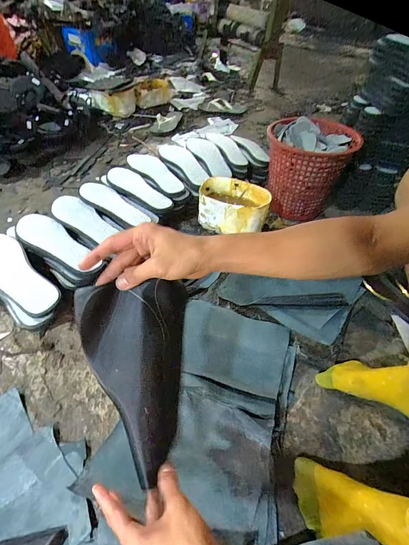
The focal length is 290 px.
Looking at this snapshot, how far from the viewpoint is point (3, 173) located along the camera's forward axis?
102.3 centimetres

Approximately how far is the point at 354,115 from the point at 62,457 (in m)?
1.105

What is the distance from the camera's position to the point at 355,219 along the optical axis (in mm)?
381

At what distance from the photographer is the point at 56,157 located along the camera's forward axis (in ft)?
3.694

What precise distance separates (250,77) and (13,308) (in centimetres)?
195.8

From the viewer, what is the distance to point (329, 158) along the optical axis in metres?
0.759

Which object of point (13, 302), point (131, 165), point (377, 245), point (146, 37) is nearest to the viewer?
point (377, 245)

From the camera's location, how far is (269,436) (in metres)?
0.471

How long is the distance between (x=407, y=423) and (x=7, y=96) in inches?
58.07

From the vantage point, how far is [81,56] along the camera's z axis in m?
1.884

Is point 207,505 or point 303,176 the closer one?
point 207,505

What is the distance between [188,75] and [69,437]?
2002mm

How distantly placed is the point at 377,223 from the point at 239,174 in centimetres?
66.6

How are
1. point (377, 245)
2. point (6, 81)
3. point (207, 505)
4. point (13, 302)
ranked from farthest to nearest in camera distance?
point (6, 81)
point (13, 302)
point (207, 505)
point (377, 245)

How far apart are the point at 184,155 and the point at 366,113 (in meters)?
0.555

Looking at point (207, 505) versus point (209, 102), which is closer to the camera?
point (207, 505)

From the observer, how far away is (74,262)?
0.636 m

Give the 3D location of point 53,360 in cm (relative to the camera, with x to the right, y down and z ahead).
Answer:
(-31.1, 18.2, 59.9)

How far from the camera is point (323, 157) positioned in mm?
757

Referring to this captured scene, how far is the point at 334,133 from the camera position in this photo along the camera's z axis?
0.885 metres

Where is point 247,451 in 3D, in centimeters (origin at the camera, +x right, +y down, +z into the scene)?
(7.0, 28.9, 46.7)

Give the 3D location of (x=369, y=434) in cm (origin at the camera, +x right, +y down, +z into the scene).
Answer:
(29.6, 29.1, 52.0)

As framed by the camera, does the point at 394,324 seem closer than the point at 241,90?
Yes
